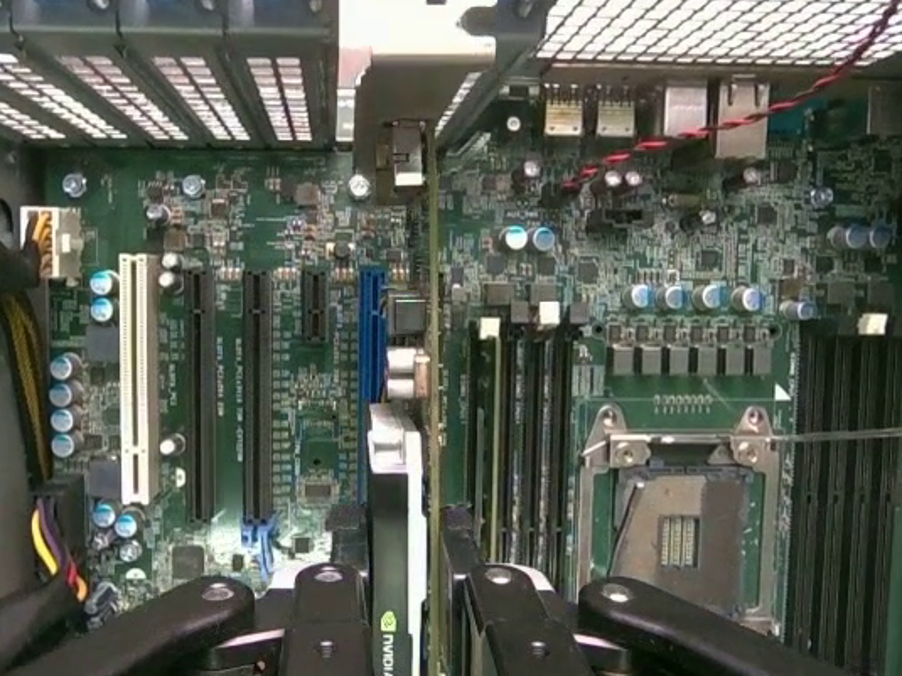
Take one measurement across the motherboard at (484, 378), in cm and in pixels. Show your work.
Actual span ≈ 28.8 cm
Edges: (56, 360), (850, 394)
Span in the image = sqrt((850 - 56)^2 + (394 - 360)^2) = 795 px
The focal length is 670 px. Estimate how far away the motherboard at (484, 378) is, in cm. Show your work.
Depth = focal length * actual span / span in the image = 670 * 28.8 / 795 = 24.3 cm
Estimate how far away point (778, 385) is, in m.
0.246
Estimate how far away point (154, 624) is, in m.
0.091
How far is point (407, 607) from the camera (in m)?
0.130
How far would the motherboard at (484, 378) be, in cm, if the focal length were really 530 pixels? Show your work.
Depth = focal length * actual span / span in the image = 530 * 28.8 / 795 = 19.2 cm
